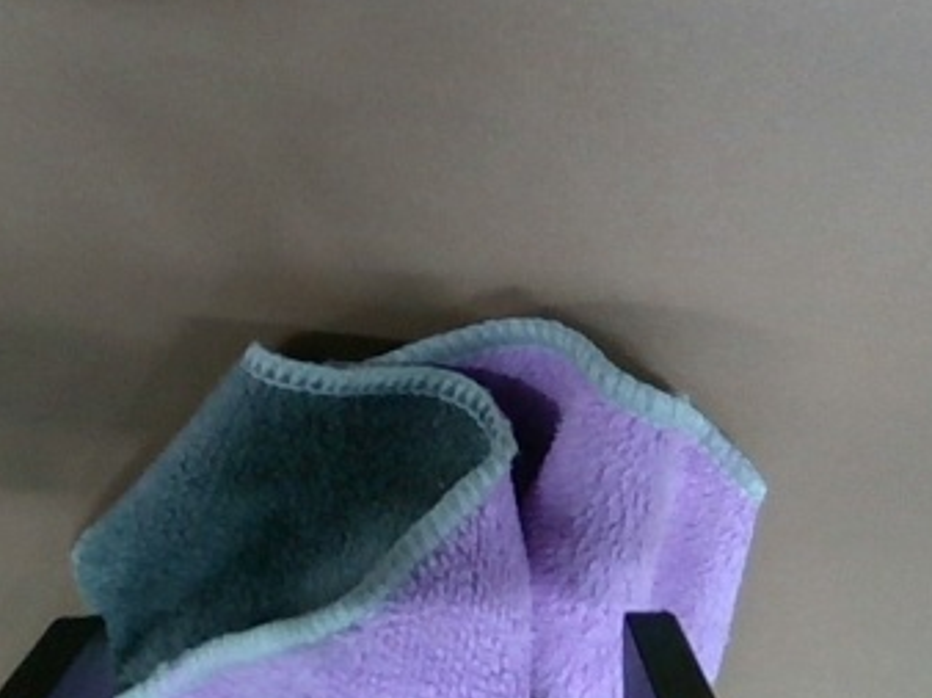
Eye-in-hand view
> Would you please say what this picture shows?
The picture shows a two-toned cloth on a plain surface, seen from above a gripper.
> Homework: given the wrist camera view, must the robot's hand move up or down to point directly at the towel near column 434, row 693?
Down
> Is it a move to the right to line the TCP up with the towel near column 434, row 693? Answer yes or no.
Yes
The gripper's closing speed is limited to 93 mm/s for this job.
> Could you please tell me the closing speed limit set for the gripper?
The gripper's closing speed limit is 93 mm/s.
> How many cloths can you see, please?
There is one cloth in view.
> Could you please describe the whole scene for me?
A soft, fluffy cloth lies crumpled on a plain brownish-grey surface, with one side purple and the other a dark grey-teal. Its edge is finished with pale blue-grey stitching, and part of it is folded over. Two dark gripper fingertips are visible at the bottom of the view.
